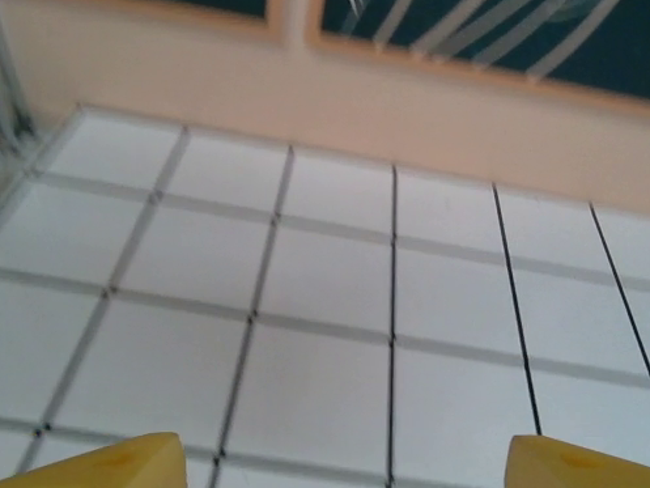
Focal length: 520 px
Operator: what is the distance from camera to pixel [304, 200] minus the distance to pixel [75, 385]
I need it in inches. No need to be exact. Reply in plain English.
Robot: The additional distance from the camera to pixel [304, 200], beyond pixel [75, 385], is 6 inches.
Operator: how about pixel [539, 336], is it farther than 10 inches from the camera
(yes/no)
Robot: Yes
Operator: Can you tell if pixel [179, 323] is closer to the camera than pixel [589, 51]? (yes/no)
Robot: Yes
Operator: If you stretched a string from pixel [457, 72] straight to pixel [589, 51], how long would it be? I need it in inches. No need to be exact. Reply in plain English.
Robot: Pixel [457, 72] and pixel [589, 51] are 4 inches apart.
Operator: camera to pixel [457, 72] distance pls
I need it in inches. No need to be exact. Reply in plain English.
Robot: Pixel [457, 72] sits 17 inches from the camera.
